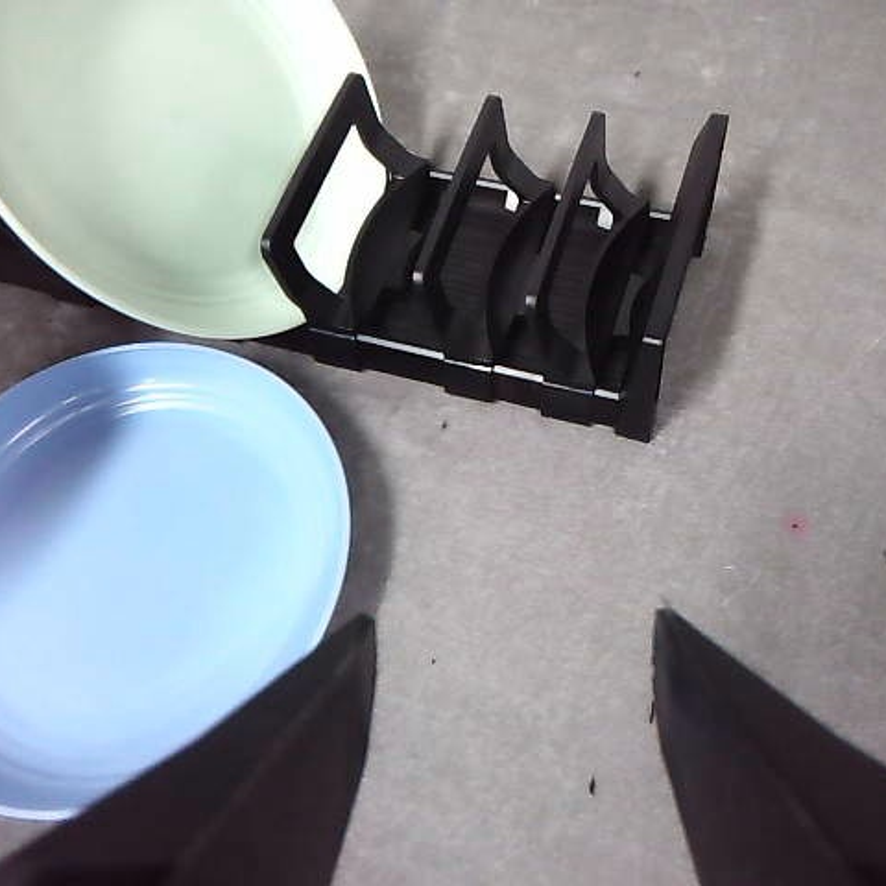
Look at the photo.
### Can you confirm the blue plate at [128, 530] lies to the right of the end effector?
No.

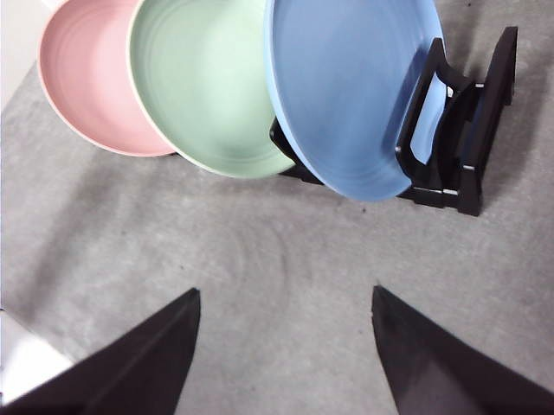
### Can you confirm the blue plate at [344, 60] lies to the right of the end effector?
Yes.

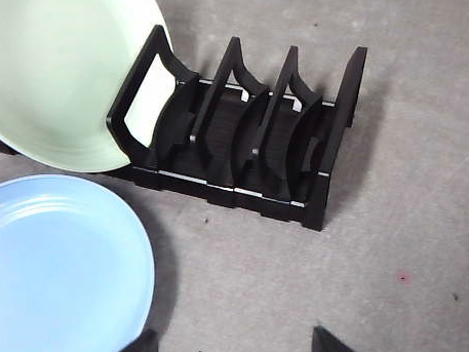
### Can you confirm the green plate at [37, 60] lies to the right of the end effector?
No.

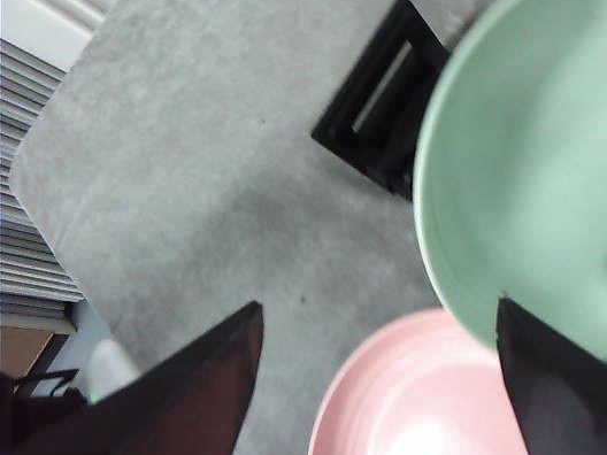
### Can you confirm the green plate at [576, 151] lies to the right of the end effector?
Yes.

